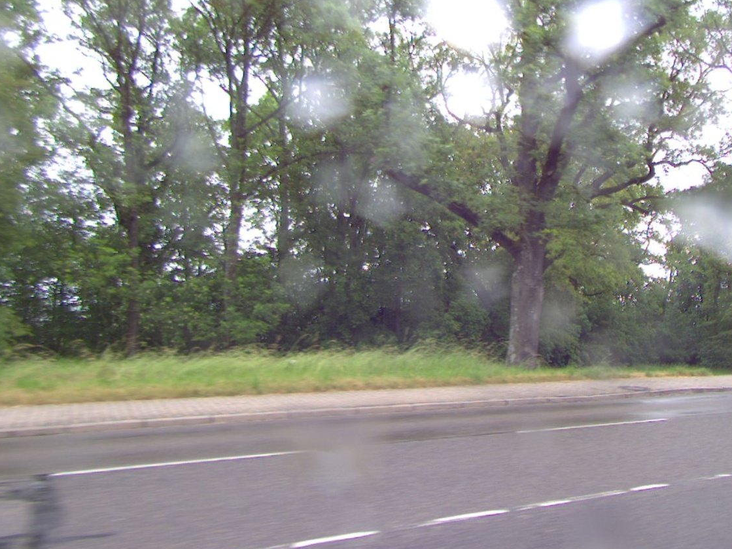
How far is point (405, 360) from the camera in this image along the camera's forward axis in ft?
57.9

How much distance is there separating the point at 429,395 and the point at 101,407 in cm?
578

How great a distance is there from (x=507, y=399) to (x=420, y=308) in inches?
844

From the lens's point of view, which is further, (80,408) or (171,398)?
(171,398)

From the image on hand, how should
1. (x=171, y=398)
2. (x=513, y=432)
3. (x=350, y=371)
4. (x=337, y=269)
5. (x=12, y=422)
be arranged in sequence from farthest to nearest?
(x=337, y=269), (x=350, y=371), (x=171, y=398), (x=12, y=422), (x=513, y=432)

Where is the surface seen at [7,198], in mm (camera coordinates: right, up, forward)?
(-10509, 2104, 20407)

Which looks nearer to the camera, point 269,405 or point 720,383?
point 269,405

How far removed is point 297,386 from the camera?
13275mm

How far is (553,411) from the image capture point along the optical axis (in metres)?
10.8

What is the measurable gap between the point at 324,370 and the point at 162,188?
25.4 metres

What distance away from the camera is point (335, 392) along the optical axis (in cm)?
1277

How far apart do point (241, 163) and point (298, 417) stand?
59.5ft

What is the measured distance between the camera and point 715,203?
27.0 m

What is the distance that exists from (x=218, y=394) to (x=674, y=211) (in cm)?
3121

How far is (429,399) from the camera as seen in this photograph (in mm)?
12072

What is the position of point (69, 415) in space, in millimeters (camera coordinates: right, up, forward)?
(-4359, -2021, 9949)

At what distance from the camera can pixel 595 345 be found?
71296 mm

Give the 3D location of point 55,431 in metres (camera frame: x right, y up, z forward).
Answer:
(-4.20, -2.07, 9.17)

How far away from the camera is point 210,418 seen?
10.3 metres

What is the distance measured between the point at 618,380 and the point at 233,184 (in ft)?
62.4

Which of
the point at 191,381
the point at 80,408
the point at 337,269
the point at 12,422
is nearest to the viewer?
the point at 12,422

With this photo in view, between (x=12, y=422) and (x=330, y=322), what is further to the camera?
(x=330, y=322)

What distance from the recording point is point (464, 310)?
33.4 m
